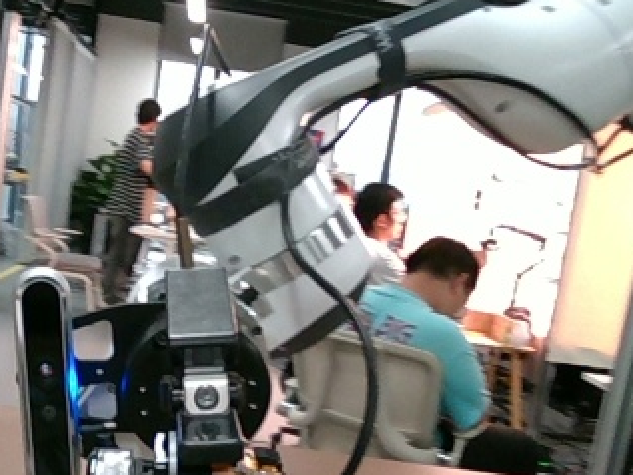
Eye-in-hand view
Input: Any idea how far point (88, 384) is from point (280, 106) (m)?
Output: 0.219
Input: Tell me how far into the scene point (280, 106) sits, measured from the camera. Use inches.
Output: 20.2
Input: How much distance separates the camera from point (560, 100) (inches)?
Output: 21.0
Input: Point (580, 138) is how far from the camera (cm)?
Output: 54.9
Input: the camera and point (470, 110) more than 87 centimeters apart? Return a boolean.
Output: False
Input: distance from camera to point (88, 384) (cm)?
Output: 41.0
